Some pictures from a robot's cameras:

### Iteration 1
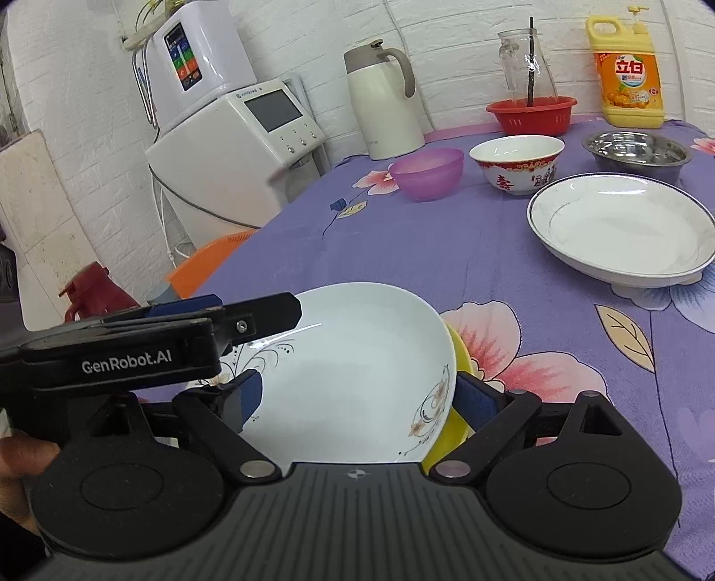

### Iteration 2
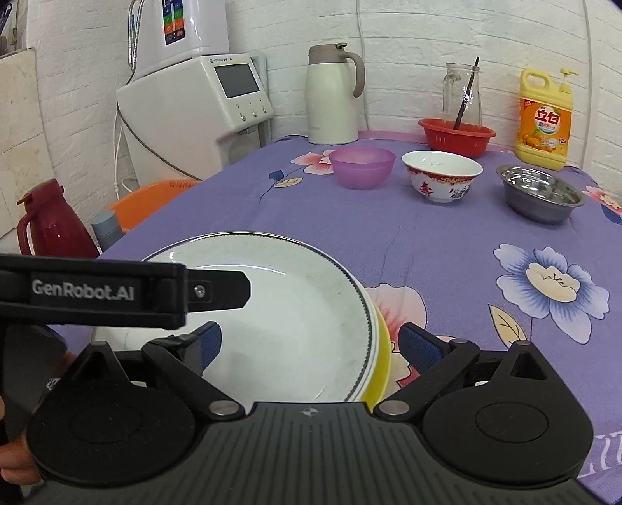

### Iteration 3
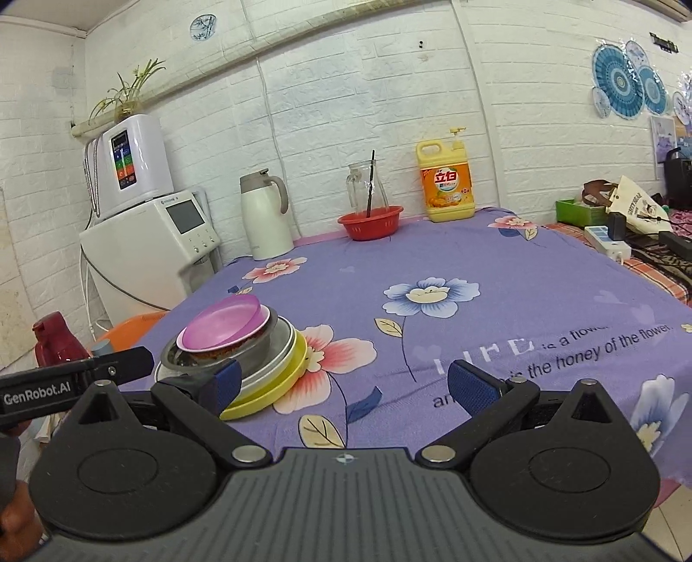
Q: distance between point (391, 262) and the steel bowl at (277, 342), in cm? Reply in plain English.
Best guess: 35.3 cm.
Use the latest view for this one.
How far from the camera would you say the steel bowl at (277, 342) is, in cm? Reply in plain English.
Approximately 32.0 cm.
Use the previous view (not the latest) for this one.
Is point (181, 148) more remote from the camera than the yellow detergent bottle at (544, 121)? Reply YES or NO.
YES
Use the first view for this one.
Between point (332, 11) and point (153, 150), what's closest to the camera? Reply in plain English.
Looks like point (332, 11).
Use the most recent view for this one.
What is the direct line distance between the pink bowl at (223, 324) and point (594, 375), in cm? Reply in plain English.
37.7 cm
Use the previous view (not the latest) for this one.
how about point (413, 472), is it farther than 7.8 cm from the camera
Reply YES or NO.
NO
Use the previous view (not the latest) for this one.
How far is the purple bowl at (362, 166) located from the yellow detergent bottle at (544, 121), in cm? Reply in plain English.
Roughly 49.8 cm.
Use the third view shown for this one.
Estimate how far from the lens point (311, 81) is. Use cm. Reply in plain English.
It's roughly 84.7 cm from the lens.
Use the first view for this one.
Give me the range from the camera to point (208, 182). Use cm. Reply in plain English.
Depth: 74.8 cm.
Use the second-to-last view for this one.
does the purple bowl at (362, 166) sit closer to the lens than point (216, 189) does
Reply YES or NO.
YES
